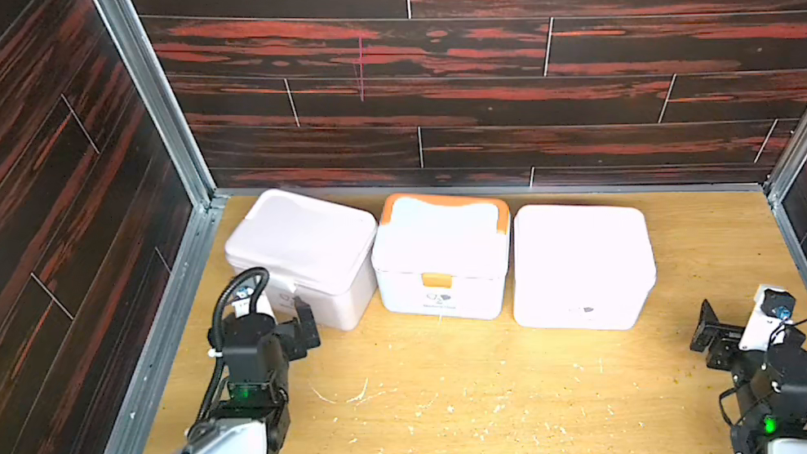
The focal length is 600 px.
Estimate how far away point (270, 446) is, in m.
0.67
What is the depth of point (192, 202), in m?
1.25
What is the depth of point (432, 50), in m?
0.99
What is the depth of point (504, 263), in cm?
94.8
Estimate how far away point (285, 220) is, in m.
0.98
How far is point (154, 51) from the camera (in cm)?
101.3
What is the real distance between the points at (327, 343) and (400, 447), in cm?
22.4
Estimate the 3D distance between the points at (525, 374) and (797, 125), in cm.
70.9
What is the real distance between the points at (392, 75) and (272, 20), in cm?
21.0
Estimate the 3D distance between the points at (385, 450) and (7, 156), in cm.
62.8
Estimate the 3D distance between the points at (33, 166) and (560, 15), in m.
0.78
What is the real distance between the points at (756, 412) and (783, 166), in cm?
64.8
